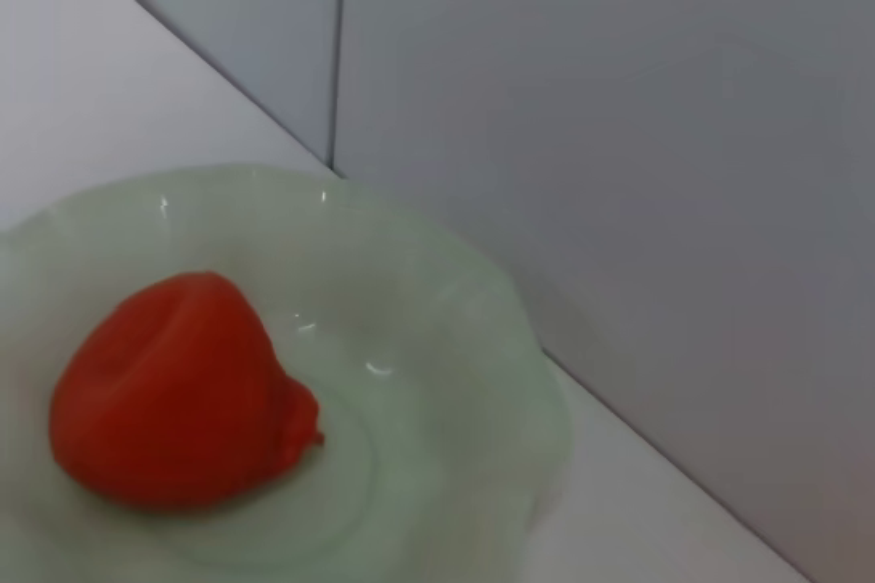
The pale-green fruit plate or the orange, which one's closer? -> the orange
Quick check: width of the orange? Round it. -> roughly 8 centimeters
